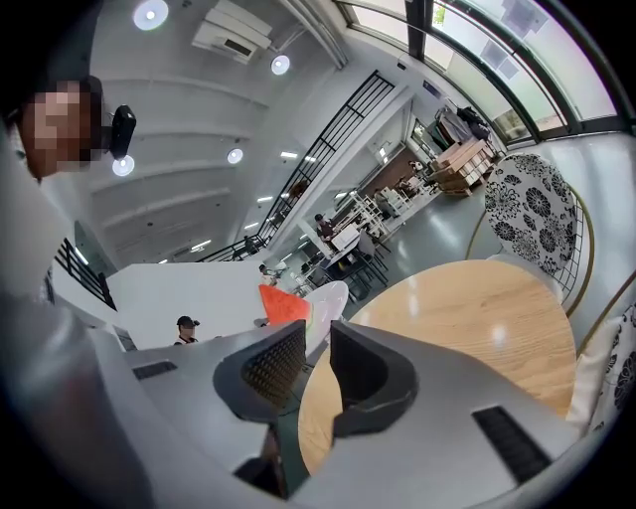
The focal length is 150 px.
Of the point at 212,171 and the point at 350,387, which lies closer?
the point at 350,387

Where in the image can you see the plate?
[327, 303]

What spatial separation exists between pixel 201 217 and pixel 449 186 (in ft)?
24.15

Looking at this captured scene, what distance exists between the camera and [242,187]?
4967mm

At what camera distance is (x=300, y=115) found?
3575mm

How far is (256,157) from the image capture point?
4342 mm

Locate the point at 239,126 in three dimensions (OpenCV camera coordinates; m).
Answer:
(-2.338, -3.699, 3.471)

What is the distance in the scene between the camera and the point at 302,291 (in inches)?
15.32

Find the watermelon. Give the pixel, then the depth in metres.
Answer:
[283,303], 0.154 metres

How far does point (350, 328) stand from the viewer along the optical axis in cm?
9.1

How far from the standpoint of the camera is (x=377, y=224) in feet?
13.35

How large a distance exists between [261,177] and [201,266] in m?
3.58

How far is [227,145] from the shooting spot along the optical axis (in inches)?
145.73

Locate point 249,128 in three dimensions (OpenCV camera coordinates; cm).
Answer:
(-211.1, -376.5, 369.6)

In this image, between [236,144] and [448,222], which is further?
[236,144]

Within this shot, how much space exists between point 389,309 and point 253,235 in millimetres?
7162

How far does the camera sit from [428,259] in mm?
1594

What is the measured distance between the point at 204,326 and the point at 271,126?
549.4 cm

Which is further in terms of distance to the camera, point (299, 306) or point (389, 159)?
point (389, 159)
